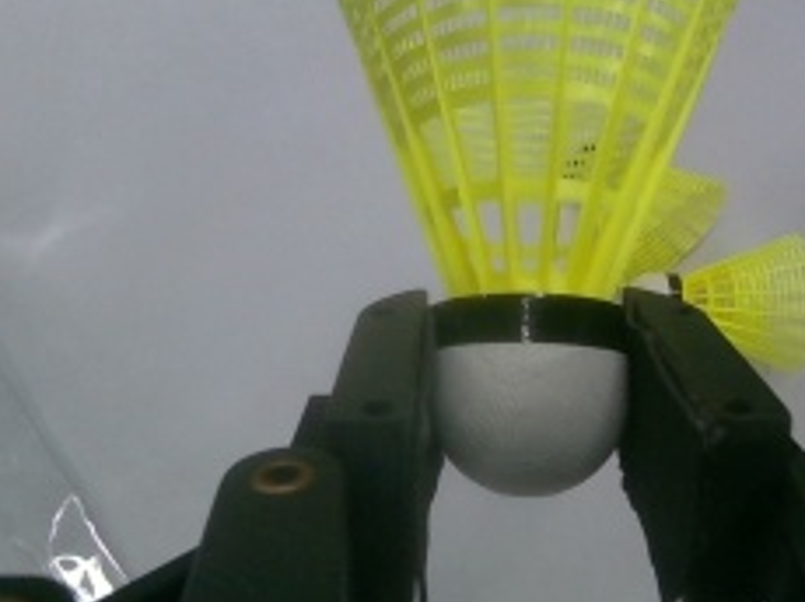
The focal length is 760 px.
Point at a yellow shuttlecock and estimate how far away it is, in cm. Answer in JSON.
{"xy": [757, 292], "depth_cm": 34.2}
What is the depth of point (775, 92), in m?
0.460
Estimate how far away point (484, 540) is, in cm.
30.6
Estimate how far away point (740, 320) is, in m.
0.345
